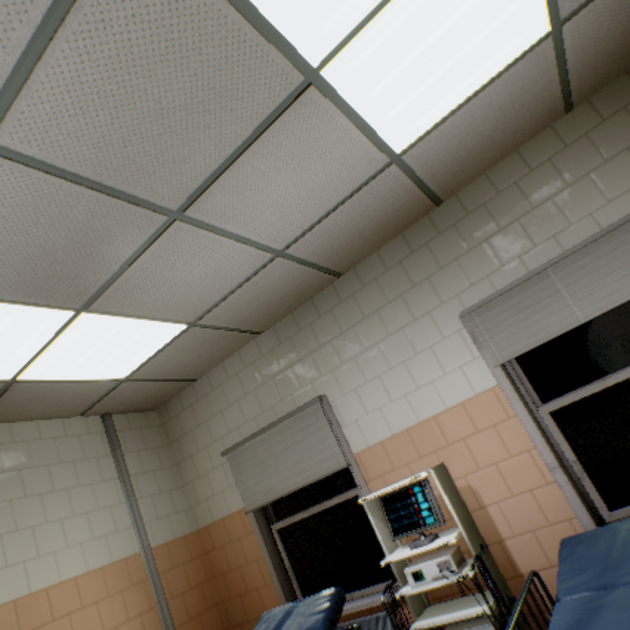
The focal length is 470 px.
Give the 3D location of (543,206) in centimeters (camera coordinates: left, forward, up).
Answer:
(-161, 358, 75)

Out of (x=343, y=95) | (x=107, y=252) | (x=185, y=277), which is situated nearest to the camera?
(x=343, y=95)

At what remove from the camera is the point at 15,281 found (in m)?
2.49

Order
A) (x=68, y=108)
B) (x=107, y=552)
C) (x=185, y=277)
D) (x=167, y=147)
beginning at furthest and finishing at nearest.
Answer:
(x=107, y=552) → (x=185, y=277) → (x=167, y=147) → (x=68, y=108)

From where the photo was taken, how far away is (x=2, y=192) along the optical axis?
1996 millimetres

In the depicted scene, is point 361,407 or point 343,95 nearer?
point 343,95

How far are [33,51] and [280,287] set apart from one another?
2542mm

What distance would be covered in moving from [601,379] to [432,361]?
3.71 feet

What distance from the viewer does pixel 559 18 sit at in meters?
2.66

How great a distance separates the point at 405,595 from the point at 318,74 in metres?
3.05

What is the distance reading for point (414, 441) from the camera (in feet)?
12.6

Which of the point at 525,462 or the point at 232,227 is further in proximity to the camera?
the point at 525,462

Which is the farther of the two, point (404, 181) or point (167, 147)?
point (404, 181)

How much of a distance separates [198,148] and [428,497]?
2549 mm

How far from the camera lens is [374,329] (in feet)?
13.5

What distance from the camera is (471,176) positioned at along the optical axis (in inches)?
147

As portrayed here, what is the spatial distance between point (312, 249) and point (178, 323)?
1228mm

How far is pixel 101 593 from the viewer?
378 cm

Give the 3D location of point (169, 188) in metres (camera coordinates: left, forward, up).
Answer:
(0.75, 2.43, 0.64)

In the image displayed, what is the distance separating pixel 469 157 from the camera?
3482 millimetres

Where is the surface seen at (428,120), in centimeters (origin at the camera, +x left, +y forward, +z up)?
(-64, 291, 111)

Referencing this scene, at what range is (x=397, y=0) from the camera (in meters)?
2.11

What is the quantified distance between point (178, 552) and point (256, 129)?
416 centimetres
